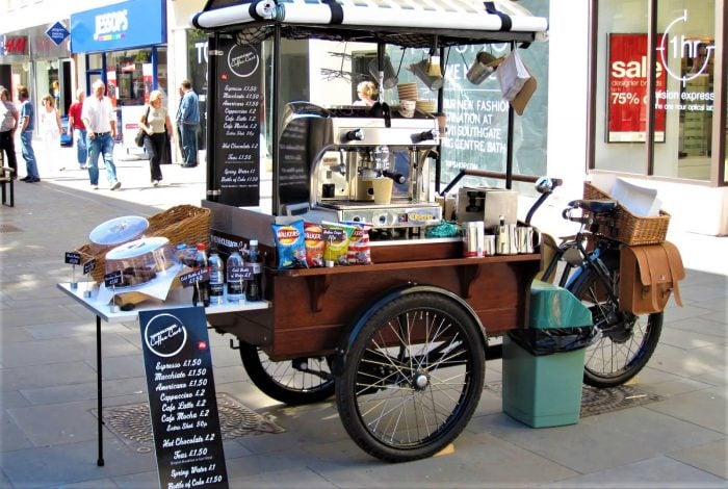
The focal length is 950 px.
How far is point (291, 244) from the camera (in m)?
4.289
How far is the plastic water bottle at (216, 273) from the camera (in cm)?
434.4
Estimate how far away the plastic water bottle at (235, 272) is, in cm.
432.4
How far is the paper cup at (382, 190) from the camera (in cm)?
483.6
